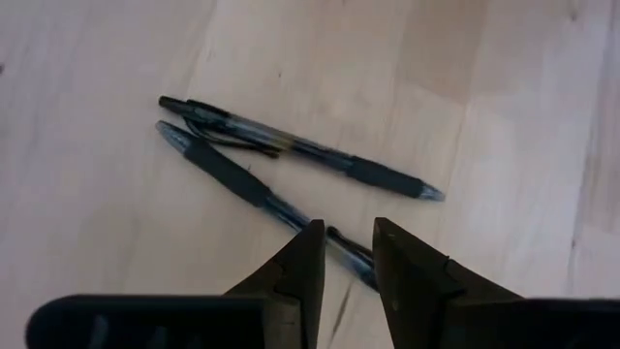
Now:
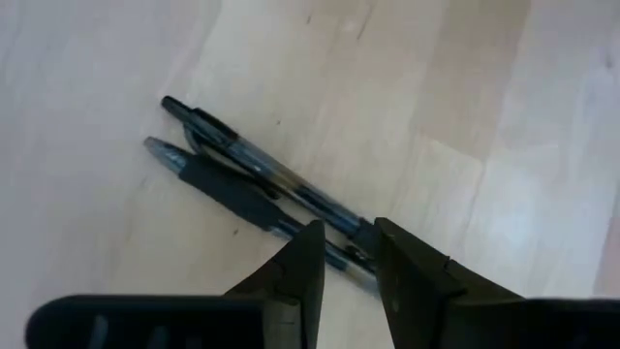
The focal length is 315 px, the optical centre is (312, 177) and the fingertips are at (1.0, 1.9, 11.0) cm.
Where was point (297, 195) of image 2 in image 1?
[293, 150]
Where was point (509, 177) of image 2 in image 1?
[488, 120]
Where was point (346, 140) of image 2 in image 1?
[336, 93]
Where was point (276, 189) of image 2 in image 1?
[273, 150]
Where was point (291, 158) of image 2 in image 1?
[290, 109]
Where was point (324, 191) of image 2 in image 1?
[317, 142]
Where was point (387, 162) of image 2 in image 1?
[374, 108]
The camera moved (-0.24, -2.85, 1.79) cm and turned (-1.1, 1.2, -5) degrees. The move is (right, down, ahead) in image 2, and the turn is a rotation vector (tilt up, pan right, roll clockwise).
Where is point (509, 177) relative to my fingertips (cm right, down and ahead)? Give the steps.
Same point in image 1: (488, 120)
Lens distortion: small
Corrected for the turn = (488, 120) rotated by (1.1, -1.2, 5) degrees = (484, 130)
Disparity in y = 130 − 177 = -47 px
Pixels from centre = 130 − 177 = -47 px
Depth = (focal length × move down − pixels from centre × move ahead) / disparity = (315 × (-2.85) − (-47) × 1.79) / (-47) = (-897.75 − (-84.13)) / (-47) = -813.62 / (-47) = 17.3 cm
Right of the camera = (x − centre x) × depth / focal length = (509 − 312) × 17.3 / 315 = 10.8 cm
Down from the camera = (y − centre y) × depth / focal length = (177 − 177) × 17.3 / 315 = 0.0 cm
From the fingertips = (right, down, depth) − fingertips = (10.8, 0.0, 17.3) − (1.0, 1.9, 11.0) = (9.8, -1.9, 6.3) cm
Would the fingertips close on that exact spot? no
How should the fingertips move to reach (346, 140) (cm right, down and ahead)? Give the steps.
Same point in image 1: (336, 93)
Lens distortion: small
Corrected for the turn = (336, 93) rotated by (1.1, -1.2, 5) degrees = (337, 89)
Disparity in y = 89 − 140 = -51 px
Pixels from centre = 89 − 177 = -88 px
Depth = (focal length × move down − pixels from centre × move ahead) / disparity = (315 × (-2.85) − (-88) × 1.79) / (-51) = (-897.75 − (-157.52)) / (-51) = -740.23 / (-51) = 14.5 cm
Right of the camera = (x − centre x) × depth / focal length = (346 − 312) × 14.5 / 315 = 1.6 cm
Down from the camera = (y − centre y) × depth / focal length = (140 − 177) × 14.5 / 315 = -1.7 cm
From the fingertips = (right, down, depth) − fingertips = (1.6, -1.7, 14.5) − (1.0, 1.9, 11.0) = (0.6, -3.6, 3.5) cm
Would the fingertips close on that exact spot? no
